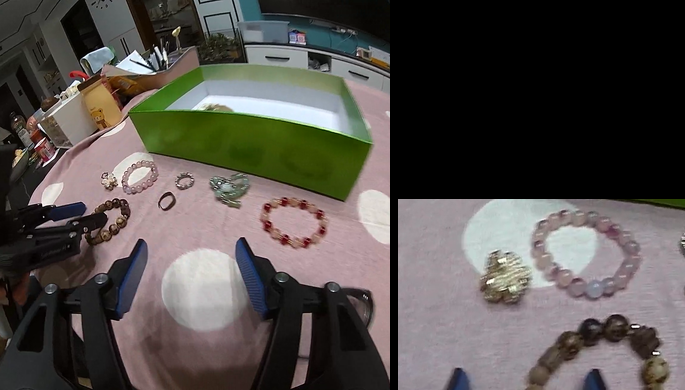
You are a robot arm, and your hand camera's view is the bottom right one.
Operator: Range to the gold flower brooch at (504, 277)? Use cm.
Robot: Approximately 14.3 cm.
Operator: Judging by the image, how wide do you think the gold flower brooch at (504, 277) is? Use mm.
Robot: 22 mm
